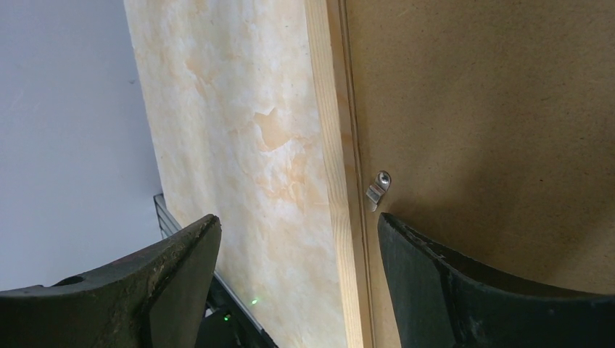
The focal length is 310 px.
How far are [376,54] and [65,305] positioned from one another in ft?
0.413

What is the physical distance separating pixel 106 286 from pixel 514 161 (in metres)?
0.119

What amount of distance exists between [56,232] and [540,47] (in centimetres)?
65.0

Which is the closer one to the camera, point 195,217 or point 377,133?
point 377,133

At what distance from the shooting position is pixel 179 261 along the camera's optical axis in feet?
0.323

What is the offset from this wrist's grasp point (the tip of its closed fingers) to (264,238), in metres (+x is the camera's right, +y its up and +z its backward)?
(-0.035, -0.036, -0.135)

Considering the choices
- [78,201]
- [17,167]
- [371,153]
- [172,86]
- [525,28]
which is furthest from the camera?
[78,201]

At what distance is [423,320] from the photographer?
0.093 m

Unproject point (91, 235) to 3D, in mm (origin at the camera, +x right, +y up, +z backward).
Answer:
(-381, -104, -548)

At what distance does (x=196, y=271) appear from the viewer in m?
0.114

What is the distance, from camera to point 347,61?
0.460ft

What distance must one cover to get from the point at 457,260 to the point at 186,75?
0.304 m

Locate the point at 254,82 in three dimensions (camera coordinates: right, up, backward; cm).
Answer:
(-3.8, 6.6, -22.2)

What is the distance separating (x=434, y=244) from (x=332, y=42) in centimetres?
9.4

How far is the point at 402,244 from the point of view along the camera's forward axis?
11.3cm

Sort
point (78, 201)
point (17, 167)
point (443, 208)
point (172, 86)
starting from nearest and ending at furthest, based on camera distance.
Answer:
point (443, 208)
point (172, 86)
point (17, 167)
point (78, 201)

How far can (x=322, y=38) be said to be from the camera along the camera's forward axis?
0.470ft

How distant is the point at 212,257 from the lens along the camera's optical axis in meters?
0.133

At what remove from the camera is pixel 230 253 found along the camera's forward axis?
363mm

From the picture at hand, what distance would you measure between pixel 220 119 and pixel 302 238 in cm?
13.2

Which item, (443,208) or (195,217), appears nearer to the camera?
(443,208)

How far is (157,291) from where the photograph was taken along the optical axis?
0.084 meters

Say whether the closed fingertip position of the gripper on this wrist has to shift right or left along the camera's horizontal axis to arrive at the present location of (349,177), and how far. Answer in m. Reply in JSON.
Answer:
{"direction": "right", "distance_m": 0.024}

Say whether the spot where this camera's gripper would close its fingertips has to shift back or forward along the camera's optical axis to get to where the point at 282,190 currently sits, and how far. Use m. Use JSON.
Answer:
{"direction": "forward", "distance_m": 0.086}

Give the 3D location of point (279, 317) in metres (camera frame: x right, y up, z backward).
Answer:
(-0.028, -0.140, -0.310)

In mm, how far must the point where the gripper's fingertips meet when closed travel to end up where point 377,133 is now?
53

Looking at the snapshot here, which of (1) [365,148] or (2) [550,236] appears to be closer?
(2) [550,236]
